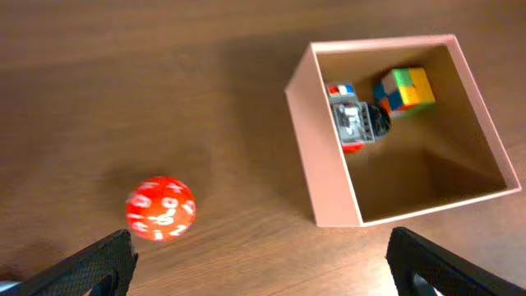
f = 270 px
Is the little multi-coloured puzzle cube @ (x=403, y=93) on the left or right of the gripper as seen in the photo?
right
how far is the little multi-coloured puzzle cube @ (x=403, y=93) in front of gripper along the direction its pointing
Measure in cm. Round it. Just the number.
27
